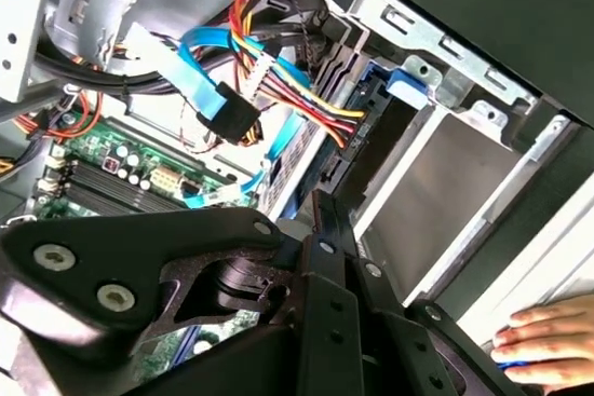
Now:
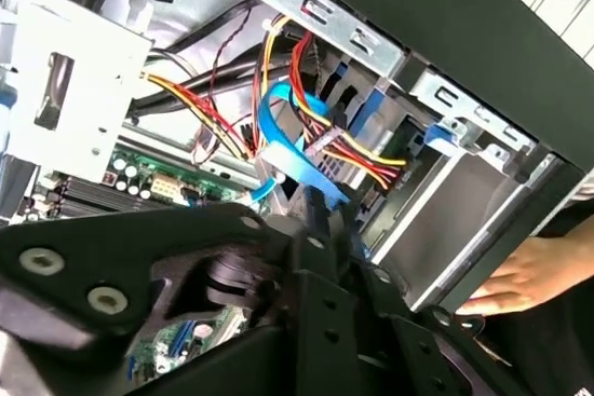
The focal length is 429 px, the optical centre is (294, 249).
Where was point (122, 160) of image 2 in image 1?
[126, 148]
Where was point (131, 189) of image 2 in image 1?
[131, 178]
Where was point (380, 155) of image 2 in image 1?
[339, 108]
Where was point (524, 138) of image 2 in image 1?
[517, 88]
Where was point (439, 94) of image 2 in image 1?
[386, 16]
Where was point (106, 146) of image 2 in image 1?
[17, 59]
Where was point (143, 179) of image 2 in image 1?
[147, 171]
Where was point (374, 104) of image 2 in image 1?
[350, 67]
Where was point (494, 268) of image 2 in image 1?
[496, 269]
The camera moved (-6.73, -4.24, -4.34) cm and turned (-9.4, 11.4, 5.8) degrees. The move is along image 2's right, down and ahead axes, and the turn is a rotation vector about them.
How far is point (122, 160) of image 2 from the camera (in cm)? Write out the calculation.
Same point in image 1: (126, 148)
Lens distortion: small
With the camera's turn undone = (126, 148) rotated by (9.4, -11.4, -5.8) degrees = (-11, 79)
Shift in x = -11 - 122 = -133 px
Pixels from centre = -11 - 294 = -305 px
Depth = (focal length · move right - pixels from centre · move ahead) / shift = (429 · (-6.73) - (-305) · (-4.34)) / (-133) = (-2887.17 - 1323.7) / (-133) = -4210.87 / (-133) = 31.7 cm
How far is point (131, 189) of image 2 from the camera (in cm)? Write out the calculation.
Same point in image 1: (131, 178)
Lens distortion: small
With the camera's turn undone = (131, 178) rotated by (9.4, -11.4, -5.8) degrees = (3, 115)
Shift in x = 3 - 131 = -128 px
Pixels from centre = 3 - 294 = -291 px
Depth = (focal length · move right - pixels from centre · move ahead) / shift = (429 · (-6.73) - (-291) · (-4.34)) / (-128) = (-2887.17 - 1262.94) / (-128) = -4150.11 / (-128) = 32.4 cm
